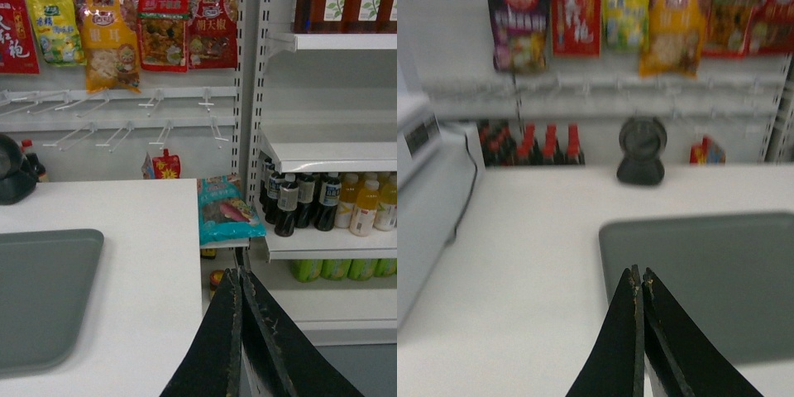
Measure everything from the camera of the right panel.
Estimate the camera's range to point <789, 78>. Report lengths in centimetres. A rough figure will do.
It's about 111 centimetres away.
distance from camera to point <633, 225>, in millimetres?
536 millimetres from the camera.
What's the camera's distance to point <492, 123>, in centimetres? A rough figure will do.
Point <492, 123> sits about 111 centimetres away.
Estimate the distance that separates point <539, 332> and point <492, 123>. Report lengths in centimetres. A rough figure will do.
The distance is about 87 centimetres.
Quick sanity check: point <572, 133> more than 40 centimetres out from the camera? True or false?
True
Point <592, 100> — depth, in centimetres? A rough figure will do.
The camera is 110 centimetres from point <592, 100>.
